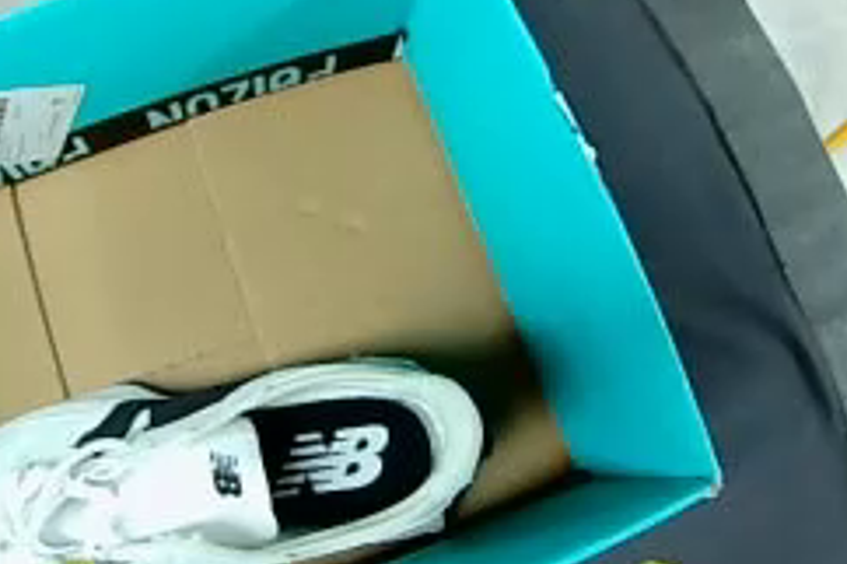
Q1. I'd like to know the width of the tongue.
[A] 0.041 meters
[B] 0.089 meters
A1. [A] 0.041 meters

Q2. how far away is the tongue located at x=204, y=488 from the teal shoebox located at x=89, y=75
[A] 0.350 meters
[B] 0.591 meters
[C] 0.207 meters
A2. [C] 0.207 meters

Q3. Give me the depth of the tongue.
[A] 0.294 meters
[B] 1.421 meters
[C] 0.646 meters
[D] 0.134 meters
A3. [A] 0.294 meters

